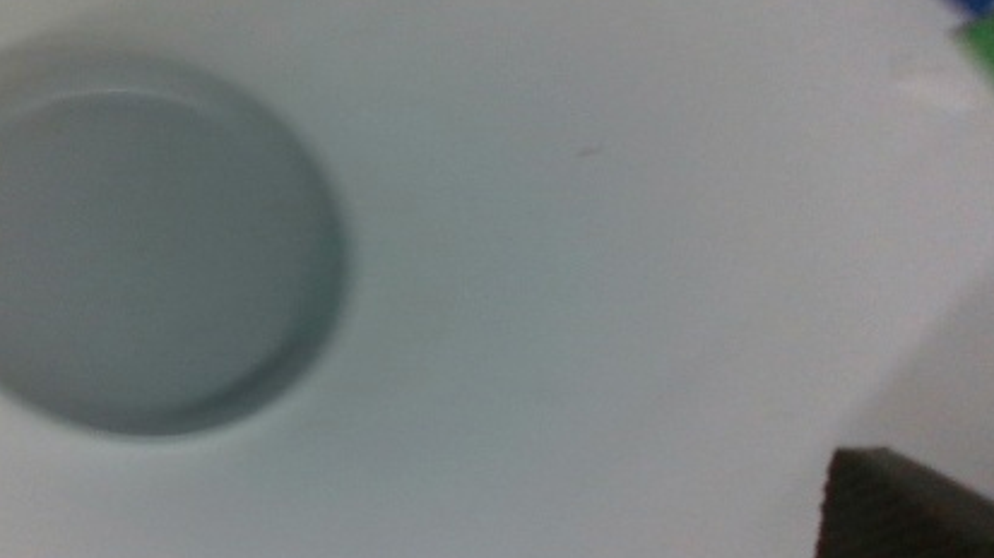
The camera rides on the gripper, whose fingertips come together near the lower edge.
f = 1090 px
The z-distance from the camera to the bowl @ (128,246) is 0.485 m.
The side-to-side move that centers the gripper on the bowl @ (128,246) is 0.097 m to the left.
